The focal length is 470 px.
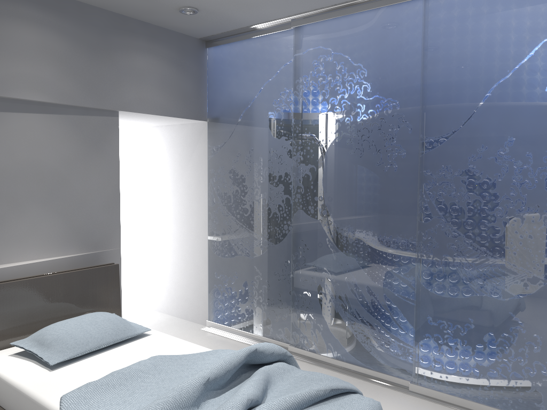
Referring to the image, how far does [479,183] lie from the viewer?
2.93m

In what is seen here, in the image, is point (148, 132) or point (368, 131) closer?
point (368, 131)

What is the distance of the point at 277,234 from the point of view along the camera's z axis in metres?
4.02

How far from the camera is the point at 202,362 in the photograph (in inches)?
105

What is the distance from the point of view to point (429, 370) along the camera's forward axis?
3.19 m

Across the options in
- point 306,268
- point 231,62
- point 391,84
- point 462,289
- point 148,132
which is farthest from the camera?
point 148,132

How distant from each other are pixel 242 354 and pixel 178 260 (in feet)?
8.52

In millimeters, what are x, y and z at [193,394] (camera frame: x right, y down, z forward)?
(-355, 842, 2107)

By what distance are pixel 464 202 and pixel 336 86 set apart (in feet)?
4.17

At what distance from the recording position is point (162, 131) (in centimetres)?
495

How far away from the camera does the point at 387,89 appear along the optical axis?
3305mm

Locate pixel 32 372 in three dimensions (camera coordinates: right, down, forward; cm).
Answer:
(-131, 92, 258)

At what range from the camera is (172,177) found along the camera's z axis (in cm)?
489

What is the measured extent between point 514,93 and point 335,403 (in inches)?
79.8

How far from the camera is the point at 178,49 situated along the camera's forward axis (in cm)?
419

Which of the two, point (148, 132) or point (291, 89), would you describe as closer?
point (291, 89)

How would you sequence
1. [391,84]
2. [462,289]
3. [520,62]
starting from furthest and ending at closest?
[391,84] > [462,289] > [520,62]

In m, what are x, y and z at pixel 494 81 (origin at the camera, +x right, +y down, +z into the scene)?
(1.33, -0.74, 2.85)

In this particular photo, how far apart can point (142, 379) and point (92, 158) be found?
1864 millimetres

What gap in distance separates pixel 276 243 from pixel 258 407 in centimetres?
207

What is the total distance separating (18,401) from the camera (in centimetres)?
243

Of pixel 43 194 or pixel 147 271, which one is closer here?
pixel 43 194

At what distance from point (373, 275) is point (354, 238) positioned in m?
0.30
